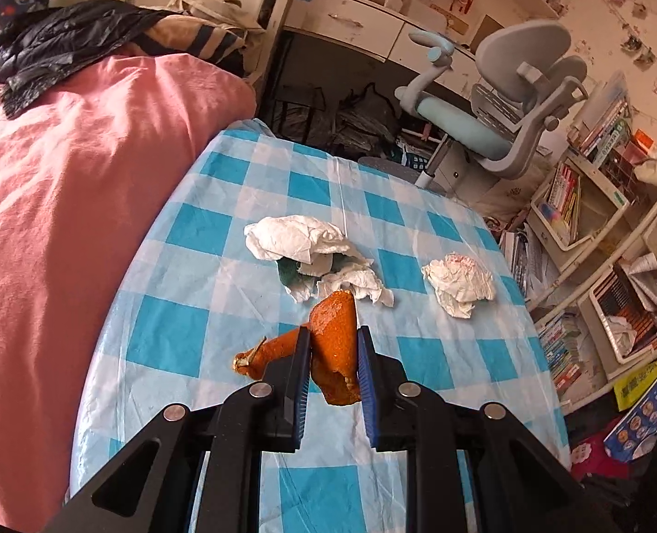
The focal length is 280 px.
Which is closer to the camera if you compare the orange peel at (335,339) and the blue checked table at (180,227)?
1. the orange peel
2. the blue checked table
1
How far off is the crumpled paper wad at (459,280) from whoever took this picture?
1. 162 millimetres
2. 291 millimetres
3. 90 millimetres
2
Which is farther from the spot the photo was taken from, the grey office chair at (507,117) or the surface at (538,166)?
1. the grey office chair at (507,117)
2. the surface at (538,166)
2
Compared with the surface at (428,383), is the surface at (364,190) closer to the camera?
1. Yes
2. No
2
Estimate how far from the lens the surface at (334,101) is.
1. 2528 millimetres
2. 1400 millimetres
2
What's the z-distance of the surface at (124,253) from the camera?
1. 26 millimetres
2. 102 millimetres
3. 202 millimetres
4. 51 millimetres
3
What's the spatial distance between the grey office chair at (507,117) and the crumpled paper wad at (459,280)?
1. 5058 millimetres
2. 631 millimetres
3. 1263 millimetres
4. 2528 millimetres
2
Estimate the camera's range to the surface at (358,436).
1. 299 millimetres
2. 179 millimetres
2
